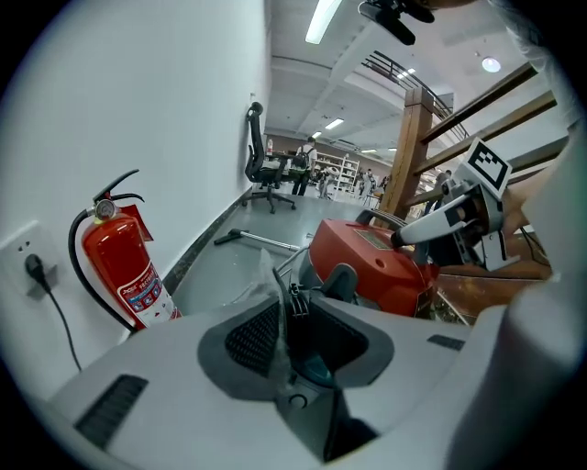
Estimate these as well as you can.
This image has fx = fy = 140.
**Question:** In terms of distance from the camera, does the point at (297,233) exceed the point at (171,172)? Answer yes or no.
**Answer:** Yes

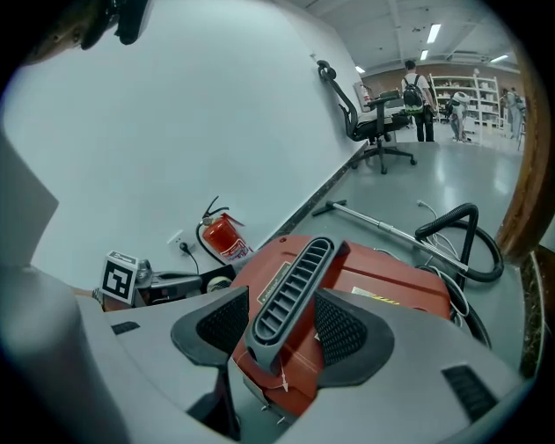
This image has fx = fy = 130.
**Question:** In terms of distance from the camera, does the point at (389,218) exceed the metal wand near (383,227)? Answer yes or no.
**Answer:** Yes

